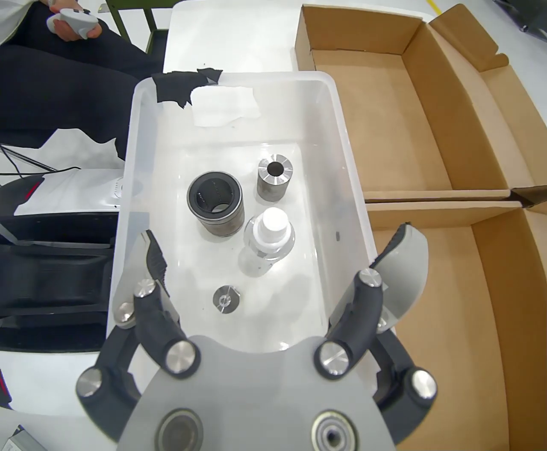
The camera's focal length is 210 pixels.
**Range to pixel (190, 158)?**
Estimated at 27.7 cm.

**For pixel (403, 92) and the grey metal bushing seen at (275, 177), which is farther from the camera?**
Pixel (403, 92), by depth.

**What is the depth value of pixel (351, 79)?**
About 32.8 cm.

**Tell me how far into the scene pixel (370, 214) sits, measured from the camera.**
Around 20.0 cm.

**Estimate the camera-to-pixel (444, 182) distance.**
Somewhere near 27.8 cm.

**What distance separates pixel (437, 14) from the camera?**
144.6 cm from the camera.

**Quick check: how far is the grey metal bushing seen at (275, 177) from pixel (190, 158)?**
13.3 cm or so.

